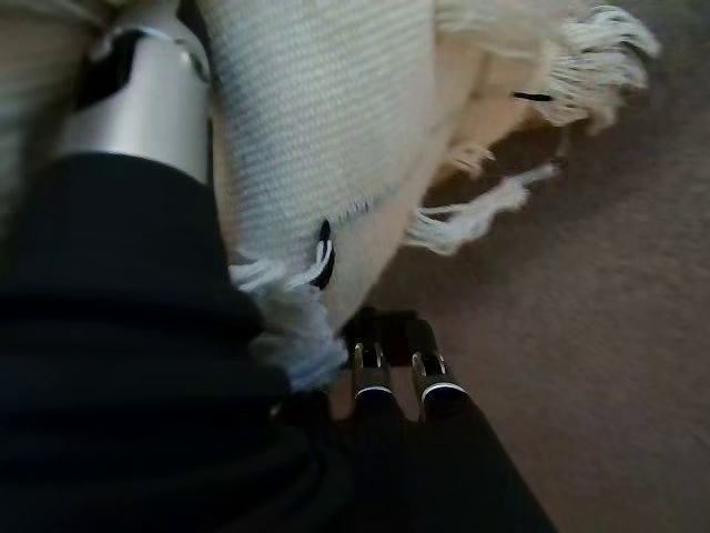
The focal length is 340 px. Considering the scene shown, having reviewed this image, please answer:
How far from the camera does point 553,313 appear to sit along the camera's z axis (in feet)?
0.606

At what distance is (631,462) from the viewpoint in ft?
0.628

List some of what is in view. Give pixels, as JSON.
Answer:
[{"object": "cushion", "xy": [321, 132]}]

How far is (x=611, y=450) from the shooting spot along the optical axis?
0.195m
